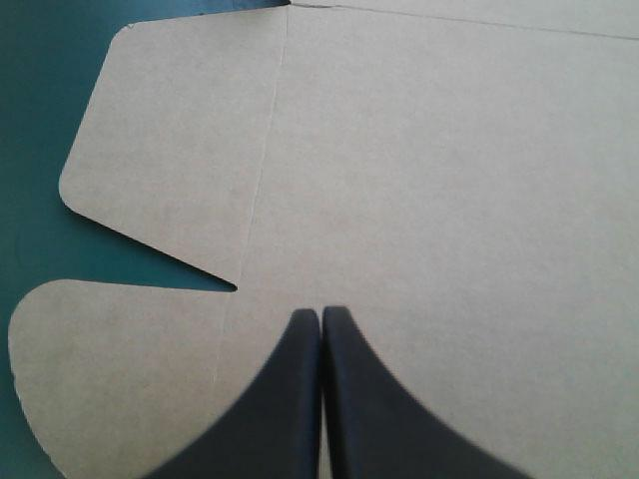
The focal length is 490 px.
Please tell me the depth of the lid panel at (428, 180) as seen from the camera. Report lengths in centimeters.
25.4
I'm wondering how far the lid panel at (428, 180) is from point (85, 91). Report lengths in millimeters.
188
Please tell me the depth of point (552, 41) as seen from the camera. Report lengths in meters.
0.291
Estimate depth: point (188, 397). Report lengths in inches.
8.3
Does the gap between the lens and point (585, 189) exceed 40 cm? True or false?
False.
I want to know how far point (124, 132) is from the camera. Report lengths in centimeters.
25.9
